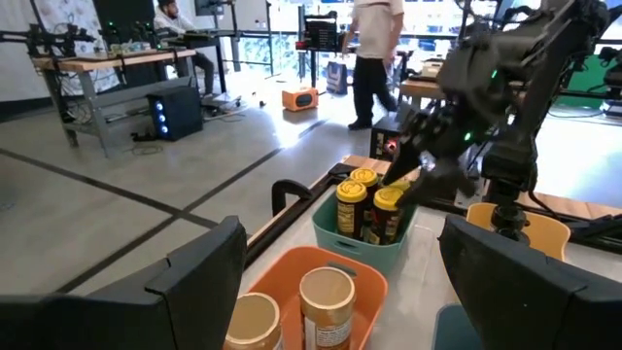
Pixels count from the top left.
Which vertical image direction gets the gripper lined up with the yellow-lidded spice jar seen at (327, 285)?
down
State which side of the image the lid seen at (351, 189) should be moved toward to align with the gripper.
left
quick depth q: does the lid seen at (351, 189) need to go farther from the cam or closer to the cam to get to the yellow-lidded spice jar seen at (327, 285)?
closer
Okay, so there's the yellow-lidded spice jar seen at (327, 285). Is the dark spice jar seen at (385, 212) farther from the camera than that, or closer?
farther
What 3D move in camera directions (left/right, up/down, forward/back) takes the lid seen at (351, 189) to the position of the teal bin seen at (379, 257)? [inches]
right 1.3; down 3.8; back 2.6
in the photo, does the yellow-lidded spice jar seen at (327, 285) have to go down or up to get to the dark spice jar seen at (385, 212)?
up
Lateral avoidance of the dark spice jar seen at (385, 212): which direction should the gripper move?
left
